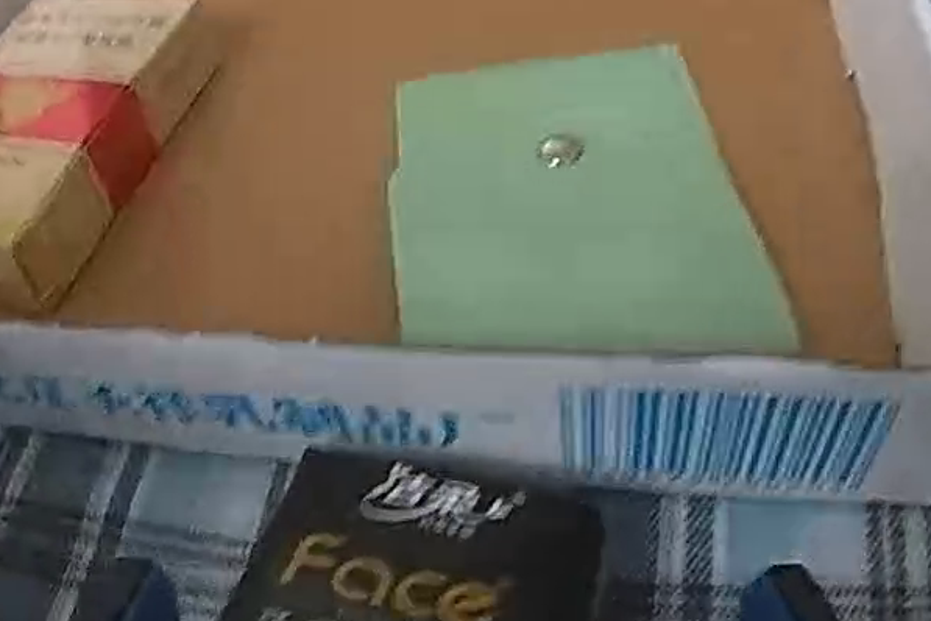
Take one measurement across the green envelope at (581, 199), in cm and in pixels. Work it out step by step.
Actual size: about 7.3 cm
Endpoints: (387, 199), (743, 199)
Size in pixels = 743 - 387 = 356 px
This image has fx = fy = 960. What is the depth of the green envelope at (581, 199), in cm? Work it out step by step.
Depth = focal length * actual size / size in pixels = 960 * 7.3 / 356 = 19.7 cm
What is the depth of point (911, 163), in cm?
16.7
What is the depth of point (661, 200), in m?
0.187
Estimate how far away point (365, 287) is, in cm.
19.1
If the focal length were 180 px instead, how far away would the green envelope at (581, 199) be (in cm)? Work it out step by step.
Depth = focal length * actual size / size in pixels = 180 * 7.3 / 356 = 3.7 cm
